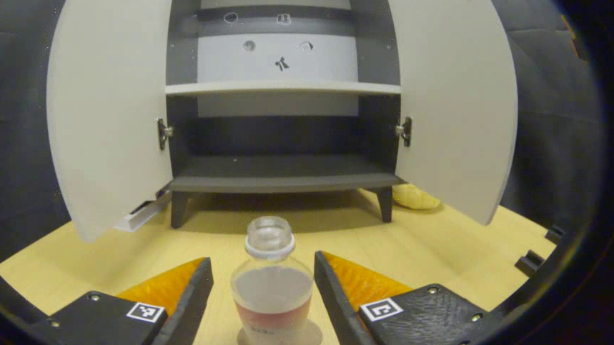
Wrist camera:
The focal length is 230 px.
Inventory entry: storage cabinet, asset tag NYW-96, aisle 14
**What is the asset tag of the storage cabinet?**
NYW-96

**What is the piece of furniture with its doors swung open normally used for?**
It is normally used for storing things on shelves behind doors.

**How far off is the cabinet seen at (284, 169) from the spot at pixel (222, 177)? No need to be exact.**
0.14 meters

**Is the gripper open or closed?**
Open

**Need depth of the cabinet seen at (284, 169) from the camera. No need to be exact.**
0.50 meters

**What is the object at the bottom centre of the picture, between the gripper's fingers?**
A clear plastic bottle

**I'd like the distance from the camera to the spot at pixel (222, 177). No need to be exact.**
0.44 meters

